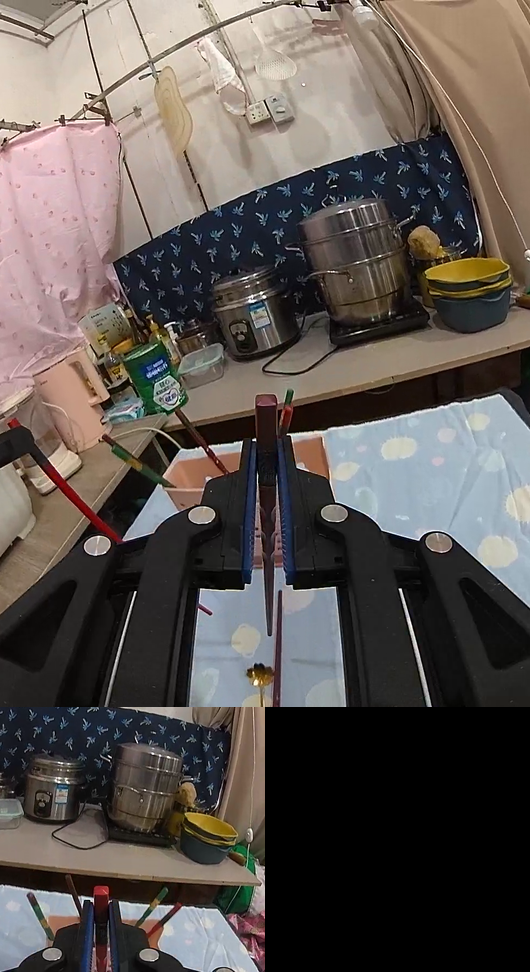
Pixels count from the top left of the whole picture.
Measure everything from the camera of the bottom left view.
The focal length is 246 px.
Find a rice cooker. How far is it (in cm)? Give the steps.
Location: (52, 791)
Edges: (50, 822), (58, 756)
Size in pixels = sqrt((58 - 50)^2 + (822 - 756)^2) = 66 px
Real size: about 26.3 cm
Depth = focal length * real size / size in pixels = 246 * 26.3 / 66 = 98.0 cm
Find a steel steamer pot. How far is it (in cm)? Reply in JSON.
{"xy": [148, 787], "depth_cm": 85.6}
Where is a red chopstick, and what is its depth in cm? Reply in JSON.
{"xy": [101, 903], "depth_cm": 10.9}
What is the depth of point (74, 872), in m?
0.714
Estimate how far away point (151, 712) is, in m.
1.169
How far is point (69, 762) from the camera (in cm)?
91.0
